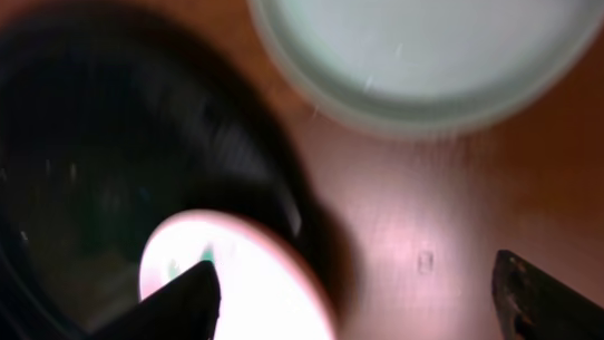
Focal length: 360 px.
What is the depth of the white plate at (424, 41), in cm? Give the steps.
True size ≈ 18.7 cm
Edges: (265, 45), (587, 45)
Size in pixels = 587 − 265 = 322 px
Distance = focal length × true size ÷ size in pixels = 360 × 18.7 ÷ 322 = 20.9 cm
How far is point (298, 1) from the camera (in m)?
0.220
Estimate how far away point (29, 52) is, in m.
0.268
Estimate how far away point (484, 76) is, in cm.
20.6
